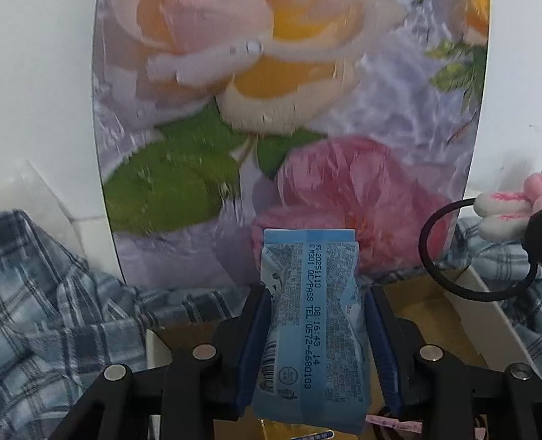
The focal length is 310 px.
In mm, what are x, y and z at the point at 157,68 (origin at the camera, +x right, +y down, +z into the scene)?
(-75, -93, 168)

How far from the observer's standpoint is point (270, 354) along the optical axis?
90 millimetres

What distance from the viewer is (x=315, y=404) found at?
8.0cm

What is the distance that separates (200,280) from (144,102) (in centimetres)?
13.9

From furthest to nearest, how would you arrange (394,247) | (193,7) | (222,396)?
(394,247), (193,7), (222,396)

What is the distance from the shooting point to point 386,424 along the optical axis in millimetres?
153

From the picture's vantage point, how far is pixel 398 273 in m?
0.26

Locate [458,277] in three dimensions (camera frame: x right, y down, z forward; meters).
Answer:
(0.151, 0.048, 0.215)

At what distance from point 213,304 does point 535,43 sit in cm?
48.2

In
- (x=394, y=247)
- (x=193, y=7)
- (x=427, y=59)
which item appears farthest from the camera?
(x=394, y=247)

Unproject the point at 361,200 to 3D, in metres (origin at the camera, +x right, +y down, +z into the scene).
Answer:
(0.068, -0.015, 0.225)

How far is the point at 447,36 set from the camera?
172 millimetres

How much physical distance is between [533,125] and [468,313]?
350 mm

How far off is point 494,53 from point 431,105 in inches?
7.23

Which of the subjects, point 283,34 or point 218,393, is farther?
point 283,34

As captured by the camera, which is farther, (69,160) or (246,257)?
(69,160)

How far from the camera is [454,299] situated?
0.727ft

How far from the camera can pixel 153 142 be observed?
18.8 cm

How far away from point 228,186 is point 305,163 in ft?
0.18

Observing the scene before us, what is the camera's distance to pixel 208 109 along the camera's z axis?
184 mm

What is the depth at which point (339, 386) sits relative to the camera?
0.267 ft

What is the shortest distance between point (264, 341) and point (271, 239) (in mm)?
42

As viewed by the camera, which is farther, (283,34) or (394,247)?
(394,247)
